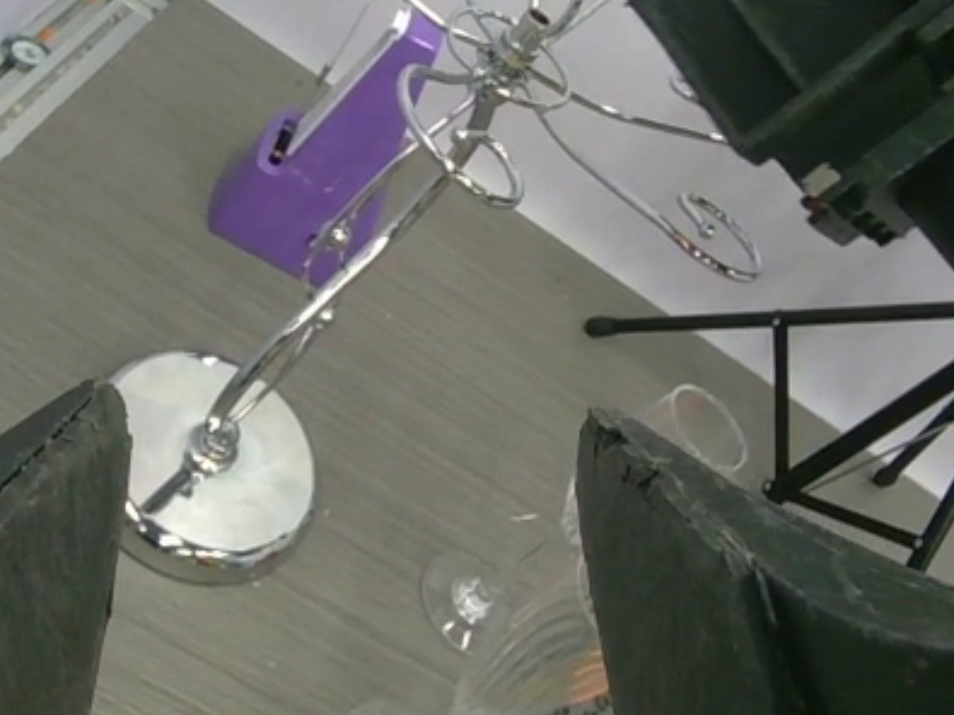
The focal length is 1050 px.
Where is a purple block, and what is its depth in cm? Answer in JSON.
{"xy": [322, 150], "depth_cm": 70.1}
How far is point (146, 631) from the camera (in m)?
0.535
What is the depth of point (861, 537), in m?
0.910
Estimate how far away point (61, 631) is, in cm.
11.5
